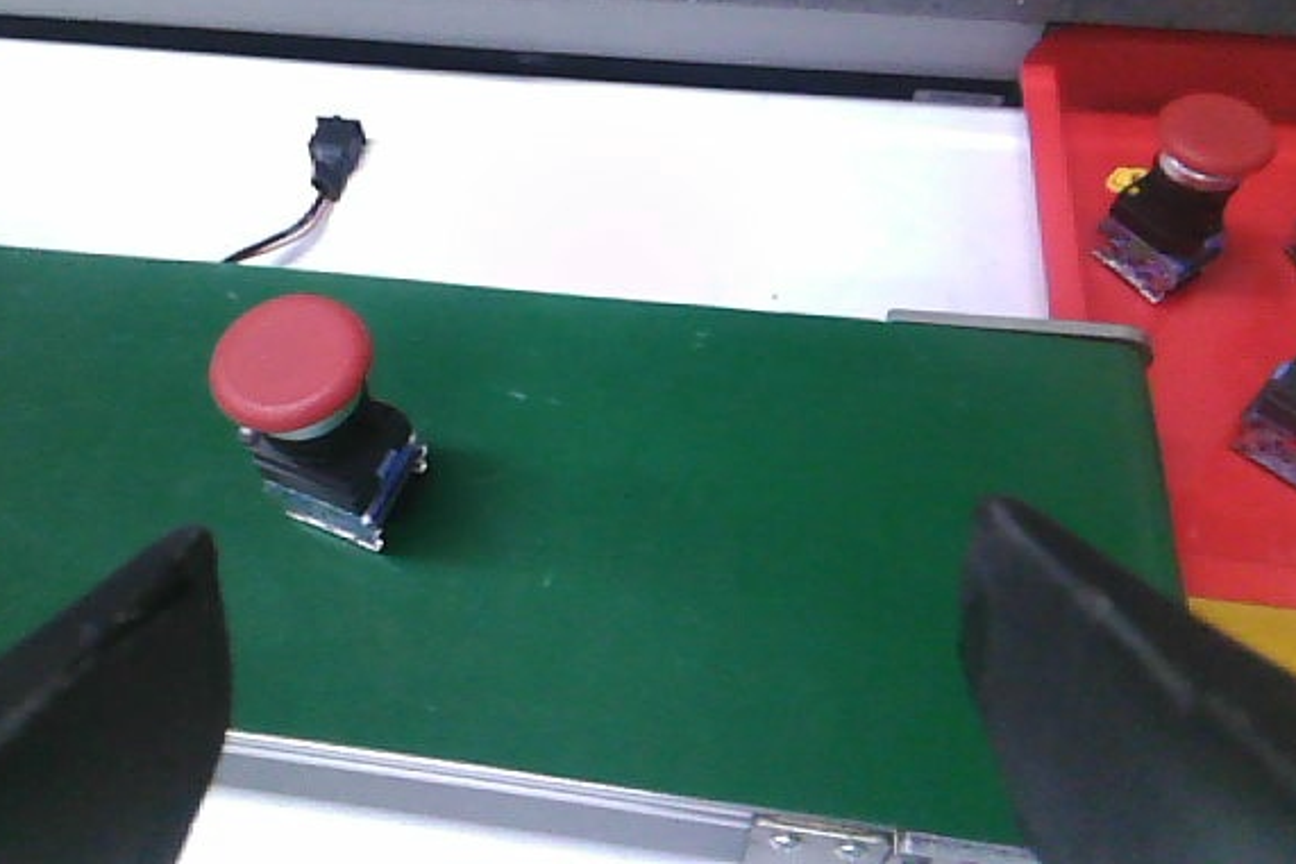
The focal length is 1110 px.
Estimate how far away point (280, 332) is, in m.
0.26
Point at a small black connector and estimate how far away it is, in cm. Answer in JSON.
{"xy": [339, 144], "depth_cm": 48.8}
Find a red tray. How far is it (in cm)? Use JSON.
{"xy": [1095, 82], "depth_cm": 47.6}
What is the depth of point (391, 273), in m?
0.46
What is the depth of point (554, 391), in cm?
34.2
